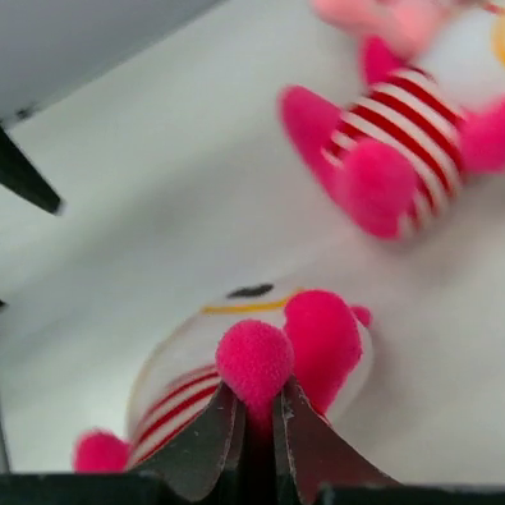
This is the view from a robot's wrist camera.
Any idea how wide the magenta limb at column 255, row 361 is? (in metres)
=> 0.019
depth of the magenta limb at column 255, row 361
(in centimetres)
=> 11.8
